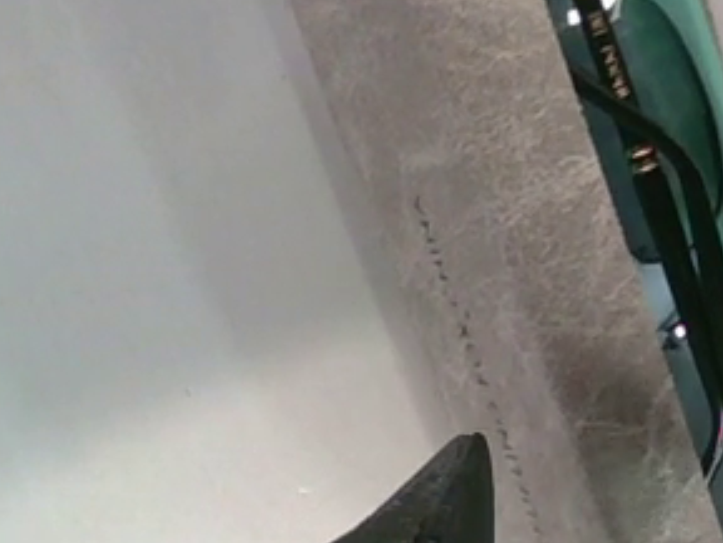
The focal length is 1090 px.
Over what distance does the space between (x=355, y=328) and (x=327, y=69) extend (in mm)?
51

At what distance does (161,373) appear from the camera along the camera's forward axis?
0.22m

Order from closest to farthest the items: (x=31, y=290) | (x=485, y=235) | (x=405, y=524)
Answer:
(x=405, y=524) → (x=485, y=235) → (x=31, y=290)

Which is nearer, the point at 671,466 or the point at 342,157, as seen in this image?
the point at 671,466

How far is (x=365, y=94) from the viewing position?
0.19 metres

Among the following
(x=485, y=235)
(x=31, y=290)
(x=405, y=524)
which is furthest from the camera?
(x=31, y=290)

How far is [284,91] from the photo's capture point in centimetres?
22.3

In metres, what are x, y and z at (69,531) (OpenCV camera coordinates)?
(-0.052, 0.048, 0.217)

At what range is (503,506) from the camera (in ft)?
0.67

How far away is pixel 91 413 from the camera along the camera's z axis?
0.713 feet

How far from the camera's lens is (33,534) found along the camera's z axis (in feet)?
0.71

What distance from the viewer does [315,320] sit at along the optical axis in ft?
0.74

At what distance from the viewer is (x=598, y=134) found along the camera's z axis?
20.4 cm

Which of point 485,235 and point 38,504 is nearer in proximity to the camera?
point 485,235

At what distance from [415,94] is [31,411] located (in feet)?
0.33

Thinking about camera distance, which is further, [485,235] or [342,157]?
[342,157]

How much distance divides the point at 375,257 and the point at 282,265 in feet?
0.06

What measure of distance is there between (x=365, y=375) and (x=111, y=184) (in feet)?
0.19

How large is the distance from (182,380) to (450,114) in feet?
0.32

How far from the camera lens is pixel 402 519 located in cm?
11.0

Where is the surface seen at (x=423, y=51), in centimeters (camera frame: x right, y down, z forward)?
(0.9, -2.9, 14.6)

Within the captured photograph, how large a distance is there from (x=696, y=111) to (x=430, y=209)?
0.08m

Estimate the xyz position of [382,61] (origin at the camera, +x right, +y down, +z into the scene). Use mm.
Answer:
(4, -31, 169)
